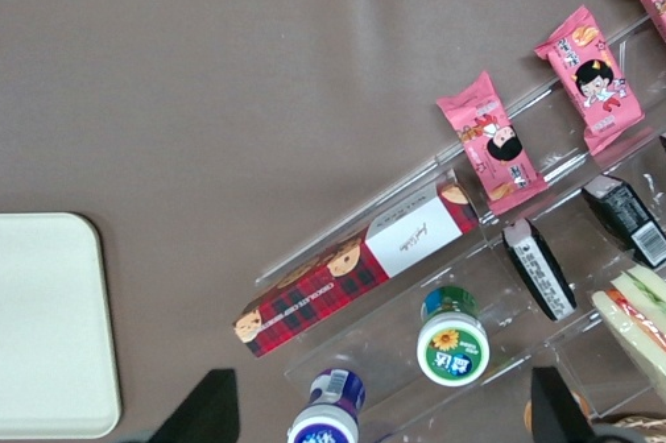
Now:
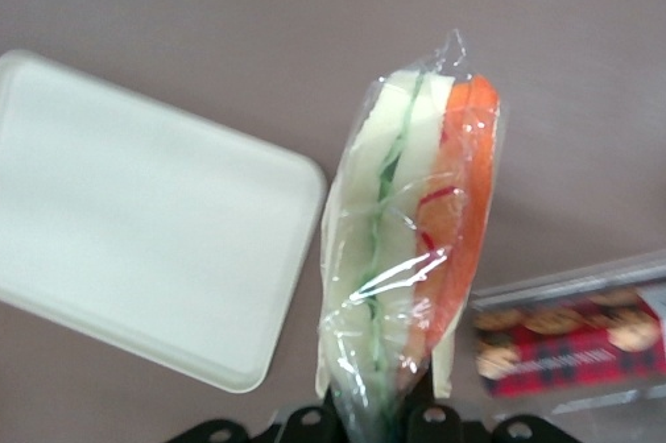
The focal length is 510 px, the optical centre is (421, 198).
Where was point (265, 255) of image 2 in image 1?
[75, 308]
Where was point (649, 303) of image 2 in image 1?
[369, 228]
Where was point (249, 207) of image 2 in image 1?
[43, 272]
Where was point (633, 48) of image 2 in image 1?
[299, 11]
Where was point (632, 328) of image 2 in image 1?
[345, 256]
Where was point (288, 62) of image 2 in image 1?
[19, 135]
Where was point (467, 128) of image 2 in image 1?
out of view
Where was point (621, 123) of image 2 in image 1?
[317, 79]
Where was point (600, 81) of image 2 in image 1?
[284, 50]
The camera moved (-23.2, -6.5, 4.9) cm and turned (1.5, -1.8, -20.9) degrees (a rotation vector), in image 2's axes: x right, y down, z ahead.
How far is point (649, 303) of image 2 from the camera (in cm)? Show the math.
Match in image 1: (369, 228)
Lens distortion: small
Corrected for the turn = (369, 228) rotated by (-1.5, 1.8, 20.9) degrees = (375, 223)
Shift in x = 375 - 649 = -274 px
Pixels from centre = 375 - 421 = -46 px
Depth = (focal length * move right - pixels from centre * move ahead) / shift = (510 * (-23.2) - (-46) * 4.9) / (-274) = (-11832 - (-225.4)) / (-274) = -11606.6 / (-274) = 42.4 cm
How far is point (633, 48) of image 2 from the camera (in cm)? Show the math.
Match in image 1: (299, 11)
Lens distortion: small
Corrected for the turn = (299, 11) rotated by (-1.5, 1.8, 20.9) degrees = (388, -1)
Shift in x = 388 - 633 = -245 px
Pixels from centre = 388 - 421 = -33 px
Depth = (focal length * move right - pixels from centre * move ahead) / shift = (510 * (-23.2) - (-33) * 4.9) / (-245) = (-11832 - (-161.7)) / (-245) = -11670.3 / (-245) = 47.6 cm
